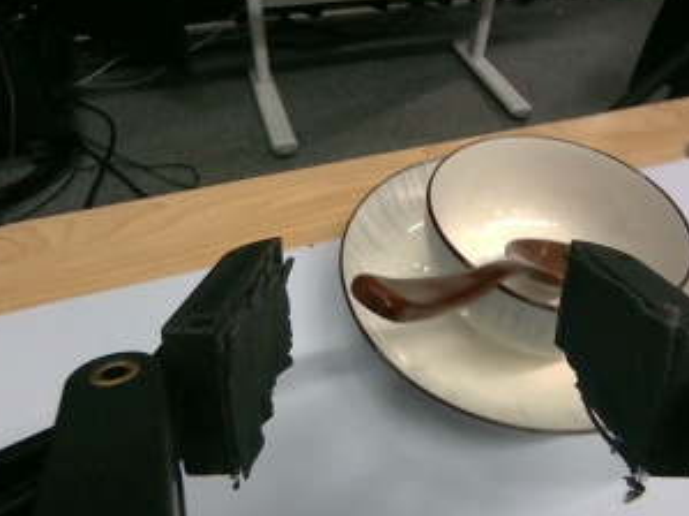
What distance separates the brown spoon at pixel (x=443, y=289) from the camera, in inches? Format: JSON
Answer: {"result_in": 5.7}
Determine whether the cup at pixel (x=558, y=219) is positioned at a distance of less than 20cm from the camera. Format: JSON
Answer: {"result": false}
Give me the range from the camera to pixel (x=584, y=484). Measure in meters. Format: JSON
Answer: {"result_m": 0.202}
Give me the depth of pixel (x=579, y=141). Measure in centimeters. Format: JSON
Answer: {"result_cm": 40.6}
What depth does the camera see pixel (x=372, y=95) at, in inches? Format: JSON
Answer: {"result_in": 63.2}
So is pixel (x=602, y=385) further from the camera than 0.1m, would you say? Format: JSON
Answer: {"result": false}
